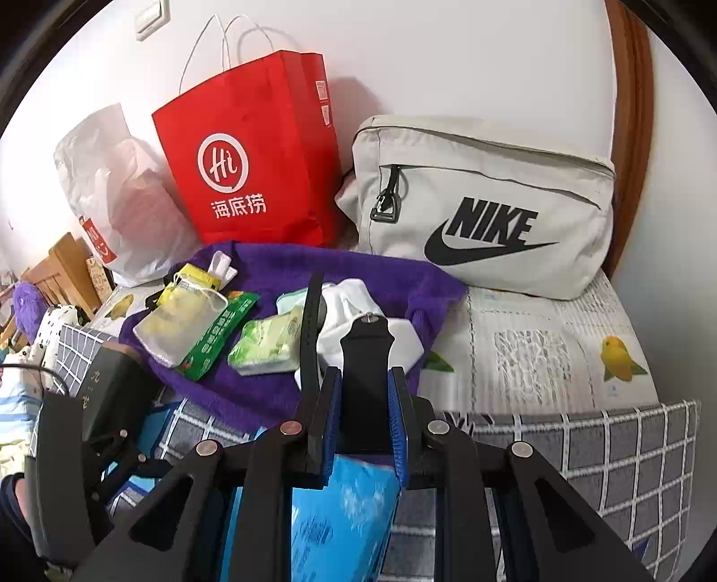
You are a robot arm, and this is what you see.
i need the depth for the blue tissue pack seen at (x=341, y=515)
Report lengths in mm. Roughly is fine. ~109 millimeters
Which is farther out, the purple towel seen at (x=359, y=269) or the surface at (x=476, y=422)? The purple towel seen at (x=359, y=269)
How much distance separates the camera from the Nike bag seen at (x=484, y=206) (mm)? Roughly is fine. ~242 millimeters
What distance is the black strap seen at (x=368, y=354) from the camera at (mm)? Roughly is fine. ~127 millimeters
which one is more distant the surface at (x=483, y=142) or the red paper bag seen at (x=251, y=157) The red paper bag seen at (x=251, y=157)
